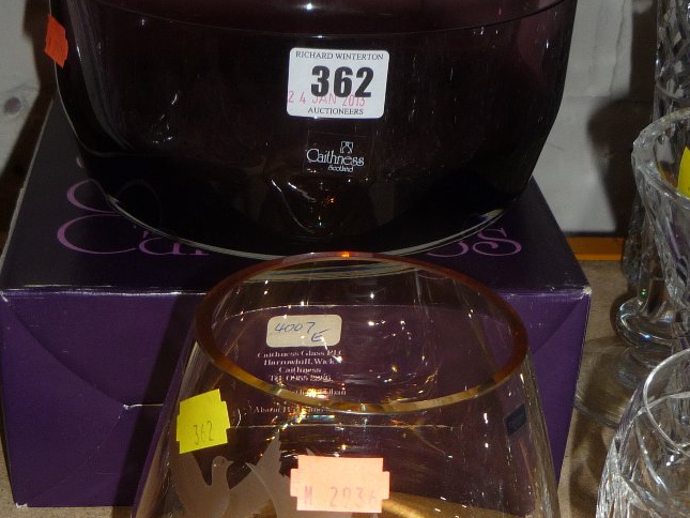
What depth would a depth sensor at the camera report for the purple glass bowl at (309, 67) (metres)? I'd estimate 0.608 metres.
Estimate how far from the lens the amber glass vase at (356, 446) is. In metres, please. The camera is 0.584 metres from the amber glass vase at (356, 446).
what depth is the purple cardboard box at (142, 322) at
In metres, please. The camera is 0.674 metres from the purple cardboard box at (142, 322).
